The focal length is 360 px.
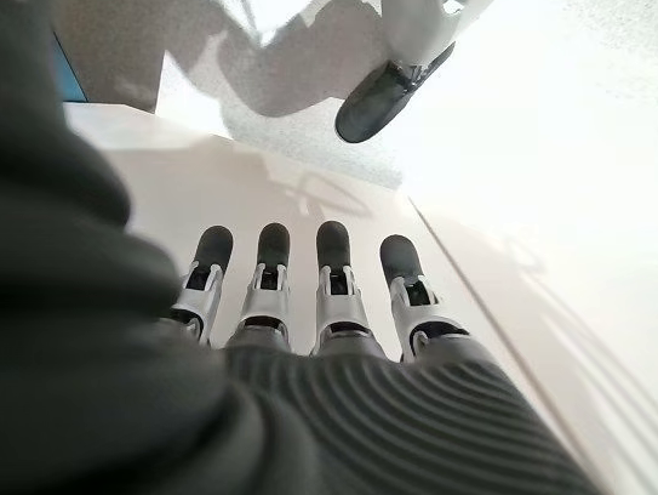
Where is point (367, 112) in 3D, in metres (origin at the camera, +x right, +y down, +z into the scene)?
(0.049, -0.181, 0.494)

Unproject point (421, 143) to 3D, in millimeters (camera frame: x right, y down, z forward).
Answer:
(125, -145, 529)

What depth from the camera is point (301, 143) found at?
0.54 metres

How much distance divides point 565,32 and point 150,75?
1.803 ft

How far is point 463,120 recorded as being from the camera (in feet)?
1.69

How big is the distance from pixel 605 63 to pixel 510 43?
11.5 cm

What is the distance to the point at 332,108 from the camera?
520 millimetres

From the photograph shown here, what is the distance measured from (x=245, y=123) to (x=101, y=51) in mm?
246

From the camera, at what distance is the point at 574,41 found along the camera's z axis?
1.563 feet

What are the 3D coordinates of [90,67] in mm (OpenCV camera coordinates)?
(-370, -281, 511)

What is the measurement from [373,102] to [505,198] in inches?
9.11

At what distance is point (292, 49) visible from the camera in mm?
494

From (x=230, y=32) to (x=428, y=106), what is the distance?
0.29 meters

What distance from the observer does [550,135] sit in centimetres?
51.6

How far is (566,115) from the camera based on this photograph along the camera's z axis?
507 mm

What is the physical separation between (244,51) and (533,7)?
0.36m

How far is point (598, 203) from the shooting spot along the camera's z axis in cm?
54.3

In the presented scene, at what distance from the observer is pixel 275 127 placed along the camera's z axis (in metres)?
0.53
